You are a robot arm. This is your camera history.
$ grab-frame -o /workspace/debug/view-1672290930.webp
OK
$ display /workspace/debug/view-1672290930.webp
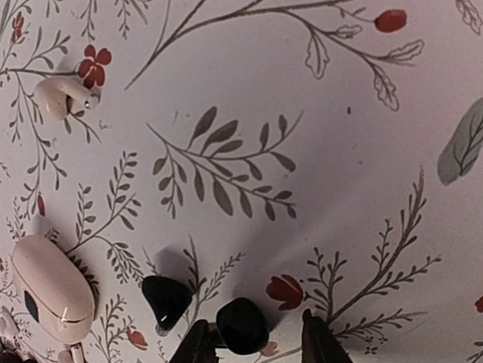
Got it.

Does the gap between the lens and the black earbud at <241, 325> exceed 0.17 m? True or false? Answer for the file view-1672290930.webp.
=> False
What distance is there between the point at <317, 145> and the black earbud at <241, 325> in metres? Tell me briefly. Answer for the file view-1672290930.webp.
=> Roughly 0.058 m.
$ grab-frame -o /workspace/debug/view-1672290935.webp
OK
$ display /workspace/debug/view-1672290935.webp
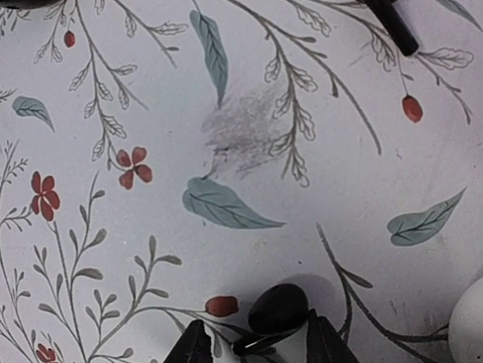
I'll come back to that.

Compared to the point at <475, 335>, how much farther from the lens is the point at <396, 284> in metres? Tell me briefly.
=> Roughly 0.024 m farther from the camera.
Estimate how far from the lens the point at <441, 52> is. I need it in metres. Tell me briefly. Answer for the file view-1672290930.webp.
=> 0.065 m or so.
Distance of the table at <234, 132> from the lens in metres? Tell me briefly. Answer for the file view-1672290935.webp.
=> Its depth is about 0.101 m.
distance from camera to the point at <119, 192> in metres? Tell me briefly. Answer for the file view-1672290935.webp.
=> I'd say 0.112 m.
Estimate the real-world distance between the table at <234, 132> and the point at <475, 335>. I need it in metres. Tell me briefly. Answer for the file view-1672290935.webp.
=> I'd say 0.090 m.
